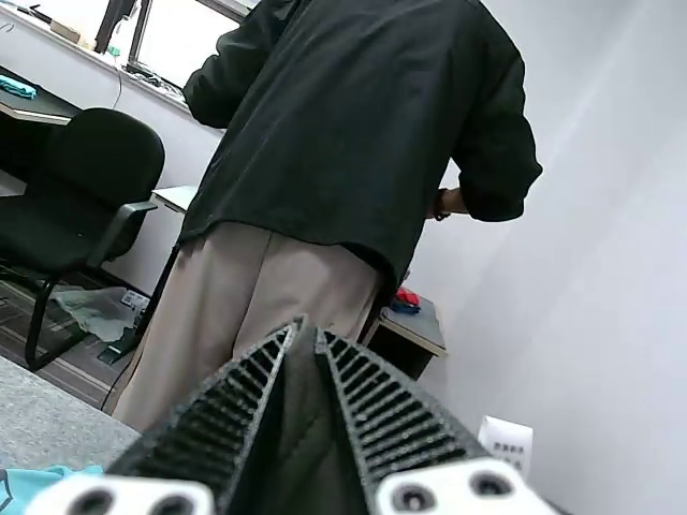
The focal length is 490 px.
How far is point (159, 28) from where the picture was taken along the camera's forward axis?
6.220ft

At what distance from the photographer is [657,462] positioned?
38.75 inches

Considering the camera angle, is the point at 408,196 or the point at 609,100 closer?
the point at 408,196

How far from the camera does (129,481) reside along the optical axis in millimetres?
73

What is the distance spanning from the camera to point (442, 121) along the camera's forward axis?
2.402ft

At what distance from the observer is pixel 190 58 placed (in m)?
1.912

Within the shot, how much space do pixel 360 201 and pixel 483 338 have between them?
0.959m

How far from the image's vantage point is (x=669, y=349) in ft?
3.436

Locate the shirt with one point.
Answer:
(295, 440)

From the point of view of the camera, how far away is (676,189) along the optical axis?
116.8cm

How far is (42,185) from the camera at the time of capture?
172.3 centimetres

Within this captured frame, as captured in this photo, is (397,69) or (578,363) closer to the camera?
(397,69)

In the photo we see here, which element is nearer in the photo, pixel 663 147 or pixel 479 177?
pixel 479 177

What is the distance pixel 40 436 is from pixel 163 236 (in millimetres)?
1561

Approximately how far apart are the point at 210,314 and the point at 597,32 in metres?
1.355

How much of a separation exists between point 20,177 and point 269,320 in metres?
1.639

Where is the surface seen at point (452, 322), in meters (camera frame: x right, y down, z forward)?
(0.390, 0.225, 1.555)

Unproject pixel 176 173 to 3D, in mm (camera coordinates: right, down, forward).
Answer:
(-611, -313, 1946)

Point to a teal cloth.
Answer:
(38, 480)
